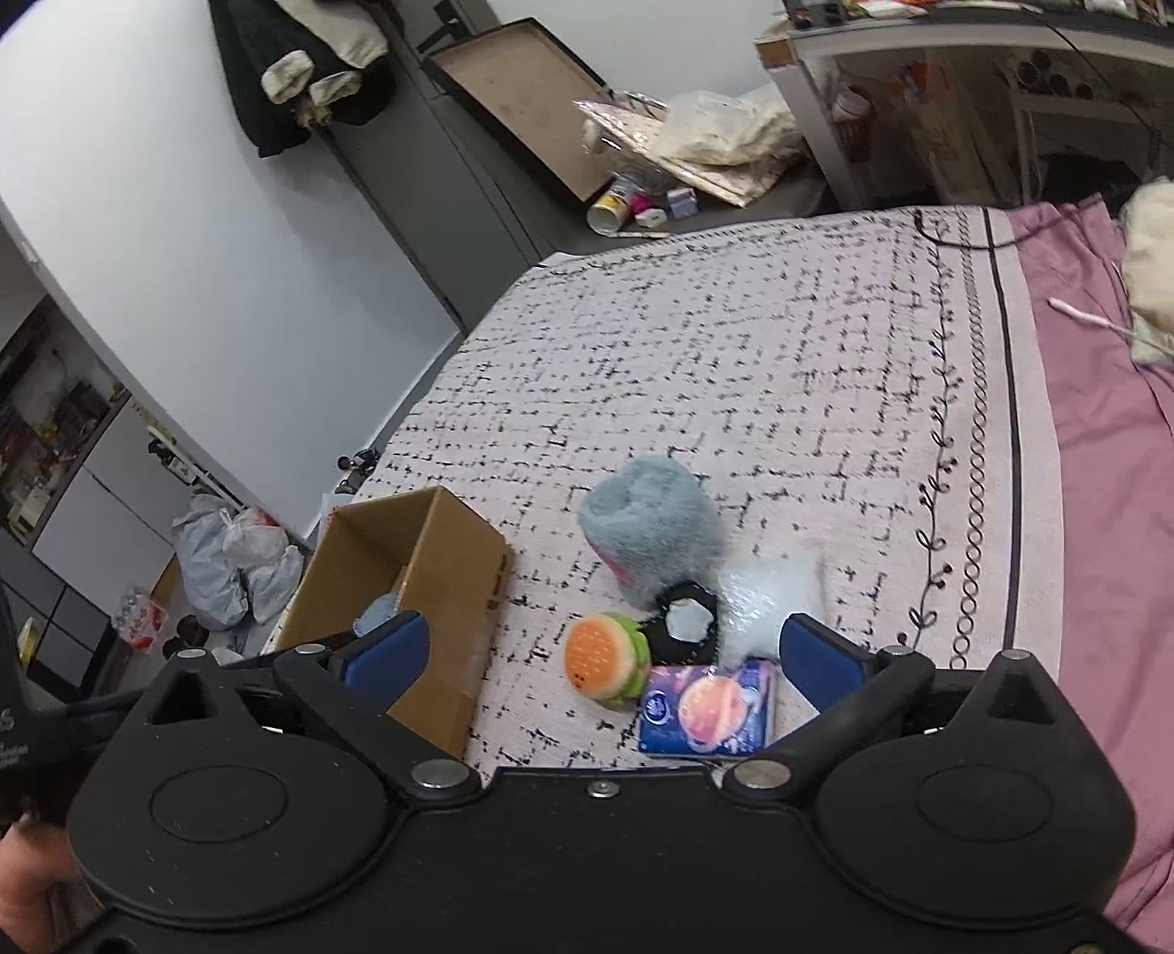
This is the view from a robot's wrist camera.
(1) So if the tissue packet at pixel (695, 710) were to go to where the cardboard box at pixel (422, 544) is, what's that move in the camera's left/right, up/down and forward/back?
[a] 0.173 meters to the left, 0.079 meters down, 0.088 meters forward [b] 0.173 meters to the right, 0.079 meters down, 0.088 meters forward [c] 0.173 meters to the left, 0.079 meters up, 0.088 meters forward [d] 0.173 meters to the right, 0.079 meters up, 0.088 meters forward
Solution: [c] 0.173 meters to the left, 0.079 meters up, 0.088 meters forward
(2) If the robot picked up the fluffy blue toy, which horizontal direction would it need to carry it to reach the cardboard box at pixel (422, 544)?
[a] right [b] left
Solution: [b] left
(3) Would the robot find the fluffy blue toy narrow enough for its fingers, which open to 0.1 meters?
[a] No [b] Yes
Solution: [b] Yes
